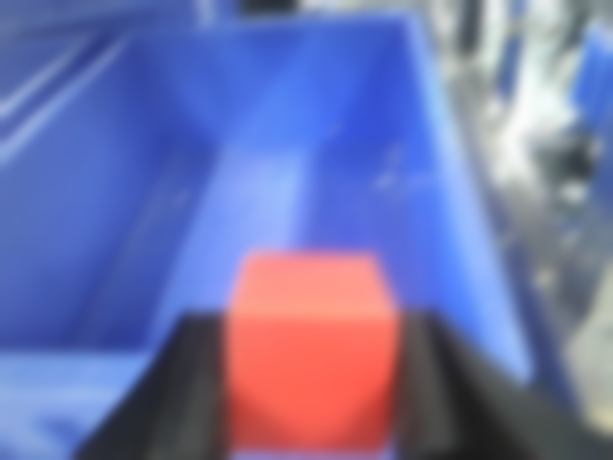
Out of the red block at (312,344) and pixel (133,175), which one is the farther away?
Pixel (133,175)
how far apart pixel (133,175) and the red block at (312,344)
51.1 cm
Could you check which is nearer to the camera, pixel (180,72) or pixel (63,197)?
Pixel (63,197)
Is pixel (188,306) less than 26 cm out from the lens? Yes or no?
No
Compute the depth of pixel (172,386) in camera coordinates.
8.6 cm
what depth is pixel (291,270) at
10.6 cm
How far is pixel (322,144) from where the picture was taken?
65.0 cm
